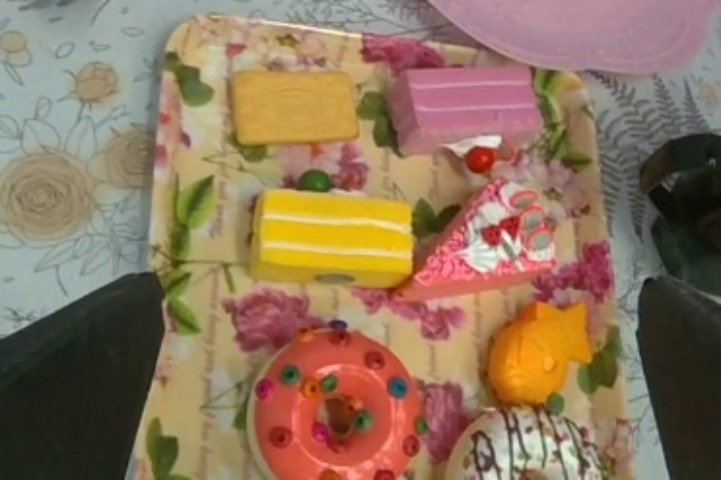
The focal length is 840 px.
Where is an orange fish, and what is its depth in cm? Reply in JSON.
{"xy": [539, 342], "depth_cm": 36.9}
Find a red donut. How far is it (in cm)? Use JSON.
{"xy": [339, 426], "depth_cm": 32.3}
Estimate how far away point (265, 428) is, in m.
0.312
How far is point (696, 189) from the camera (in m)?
0.362
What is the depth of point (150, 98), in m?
0.371
